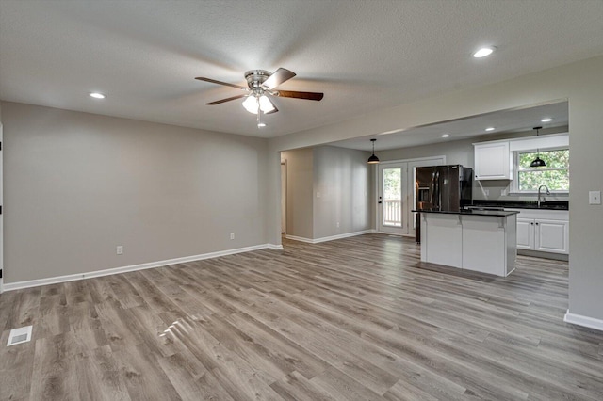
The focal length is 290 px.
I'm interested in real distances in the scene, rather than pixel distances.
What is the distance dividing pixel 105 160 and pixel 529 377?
548 cm

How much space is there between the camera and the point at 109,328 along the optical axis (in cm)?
268

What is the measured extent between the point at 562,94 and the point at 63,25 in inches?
166

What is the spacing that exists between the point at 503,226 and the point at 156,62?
468 centimetres

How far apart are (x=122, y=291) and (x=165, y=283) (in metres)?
0.51

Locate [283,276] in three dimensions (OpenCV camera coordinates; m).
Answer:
(-0.27, 1.13, 4.32)

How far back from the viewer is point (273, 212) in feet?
20.8

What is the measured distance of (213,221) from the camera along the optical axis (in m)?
5.60

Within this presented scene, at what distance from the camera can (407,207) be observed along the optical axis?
310 inches

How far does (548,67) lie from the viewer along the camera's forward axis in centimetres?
276

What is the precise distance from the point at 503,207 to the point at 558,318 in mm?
3549

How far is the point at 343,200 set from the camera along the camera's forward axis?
7.77 meters

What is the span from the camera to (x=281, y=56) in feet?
8.28

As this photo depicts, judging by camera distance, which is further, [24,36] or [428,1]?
[24,36]

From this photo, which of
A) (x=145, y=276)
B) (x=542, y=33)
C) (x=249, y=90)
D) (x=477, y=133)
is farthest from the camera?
(x=477, y=133)

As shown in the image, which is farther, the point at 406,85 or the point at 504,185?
the point at 504,185

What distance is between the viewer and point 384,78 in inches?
119

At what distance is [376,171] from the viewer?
863cm

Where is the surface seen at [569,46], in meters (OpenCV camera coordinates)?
(2.21, -1.27, 2.38)

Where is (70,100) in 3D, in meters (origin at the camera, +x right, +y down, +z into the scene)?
(-2.94, -1.28, 3.68)

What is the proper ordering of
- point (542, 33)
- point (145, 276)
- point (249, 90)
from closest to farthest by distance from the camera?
point (542, 33), point (249, 90), point (145, 276)

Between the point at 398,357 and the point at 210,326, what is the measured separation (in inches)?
66.2
